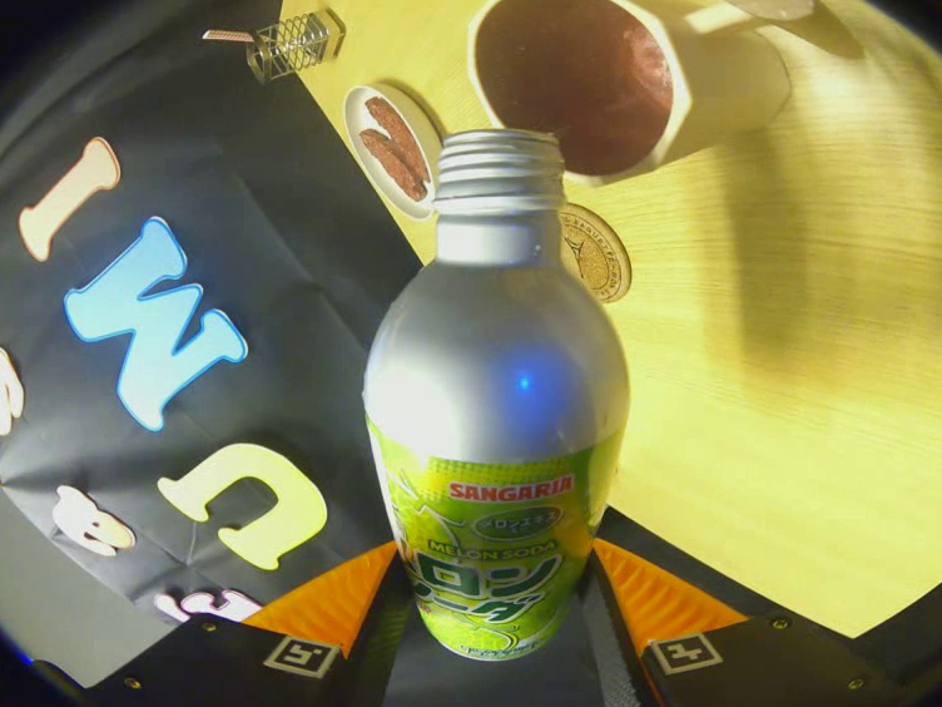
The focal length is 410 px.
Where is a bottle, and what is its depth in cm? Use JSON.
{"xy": [499, 376], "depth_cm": 7.4}
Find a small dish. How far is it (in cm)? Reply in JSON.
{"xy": [360, 119], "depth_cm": 38.0}
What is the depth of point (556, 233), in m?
0.08
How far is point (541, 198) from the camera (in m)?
0.07
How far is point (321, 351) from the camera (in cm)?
67.5
